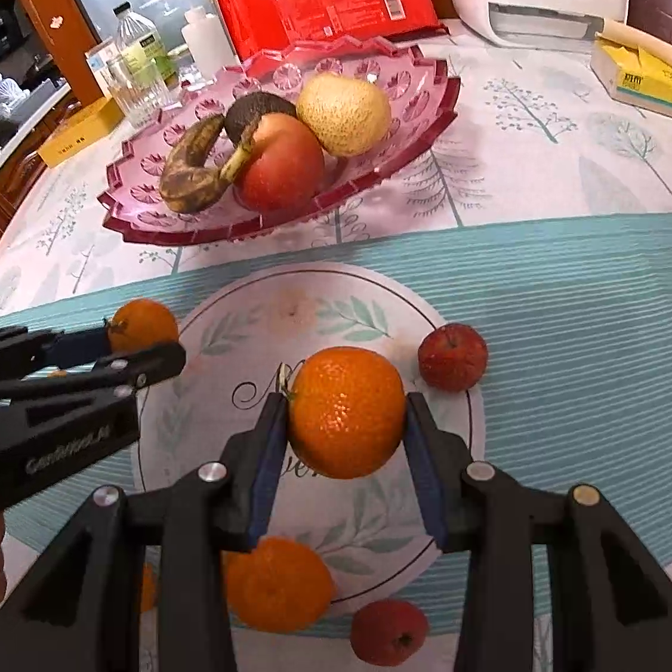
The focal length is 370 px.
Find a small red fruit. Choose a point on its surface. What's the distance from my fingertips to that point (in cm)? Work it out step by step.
Where the fingertips would meet: pixel (347, 407), depth ≈ 12.9 cm
Small red fruit: pixel (452, 354), depth ≈ 15.7 cm
Ahead = object depth - fingertip depth = 15.7 - 12.9 = 2.8 cm
Right of the fingertips ≈ 4.7 cm
Down from the fingertips ≈ -1.5 cm
Total distance = √(ahead² + right² + down²) = √(2.8² + 4.7² + (-1.5)²) = 5.7 cm
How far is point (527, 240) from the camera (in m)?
0.210
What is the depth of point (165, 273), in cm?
25.7
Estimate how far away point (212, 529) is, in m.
0.061
